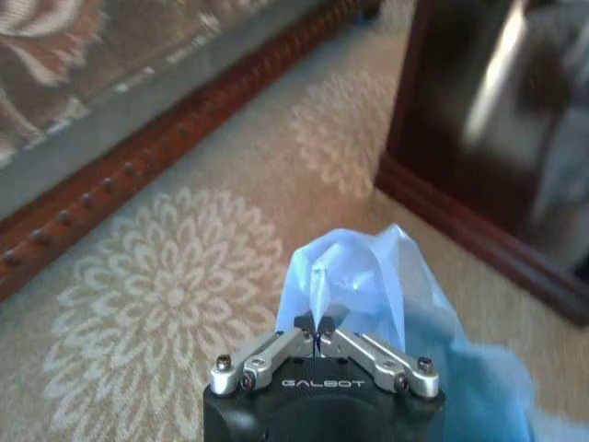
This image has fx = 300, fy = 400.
Which is farther from the spot the photo was taken from, point column 560, row 193 or point column 213, row 215?
Point column 213, row 215.
Which one is less deep in the scene, point column 351, row 19 or point column 484, row 133?
Point column 484, row 133.
What's the straight distance from point column 129, row 422 over to point column 50, row 230?
26.2 centimeters.
